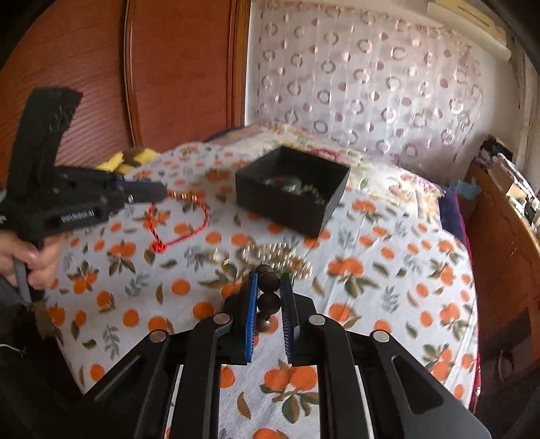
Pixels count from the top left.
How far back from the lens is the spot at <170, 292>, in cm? 19.1 centimeters or so.
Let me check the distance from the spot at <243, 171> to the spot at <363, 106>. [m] Roughly 1.874 meters in a straight line.
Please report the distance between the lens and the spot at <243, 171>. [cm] Roughly 27.1 centimeters.
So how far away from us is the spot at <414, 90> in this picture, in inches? It's roughly 46.2 inches from the lens.
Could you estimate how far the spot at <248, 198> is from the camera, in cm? Roughly 27.4 centimeters.
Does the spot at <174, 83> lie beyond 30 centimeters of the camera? Yep.
